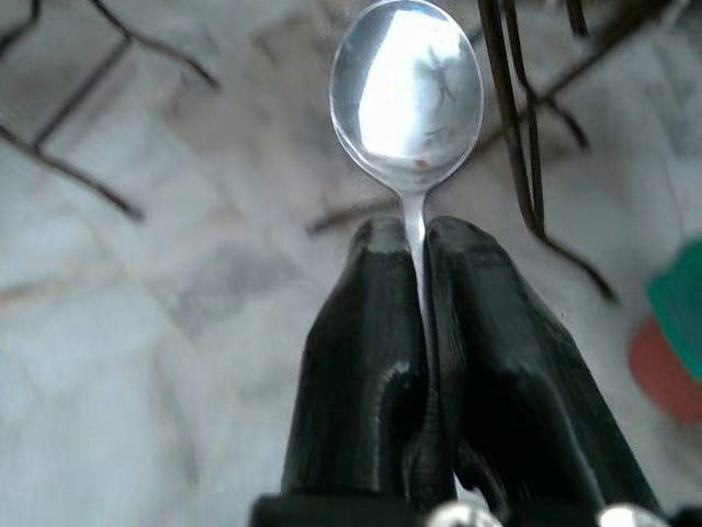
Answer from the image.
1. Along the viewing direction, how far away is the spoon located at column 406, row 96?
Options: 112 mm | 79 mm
112 mm
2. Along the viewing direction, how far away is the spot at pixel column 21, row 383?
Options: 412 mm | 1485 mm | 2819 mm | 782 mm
782 mm
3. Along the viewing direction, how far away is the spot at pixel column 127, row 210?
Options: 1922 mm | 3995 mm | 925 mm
925 mm
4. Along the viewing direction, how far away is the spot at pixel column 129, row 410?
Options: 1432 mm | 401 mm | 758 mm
758 mm
